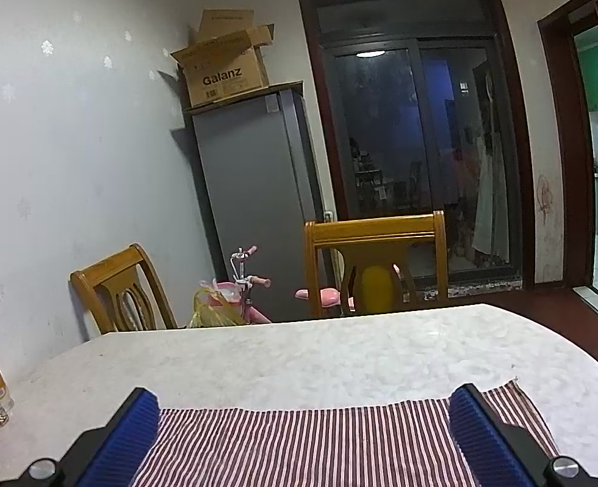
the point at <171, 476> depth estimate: 40.5 cm
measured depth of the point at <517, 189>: 245.1 cm
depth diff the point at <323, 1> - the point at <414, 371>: 178.8 cm
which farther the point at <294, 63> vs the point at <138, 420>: the point at <294, 63>
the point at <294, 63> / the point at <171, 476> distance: 257.4 cm
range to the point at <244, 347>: 76.8 cm
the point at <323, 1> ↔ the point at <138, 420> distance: 294.2 cm
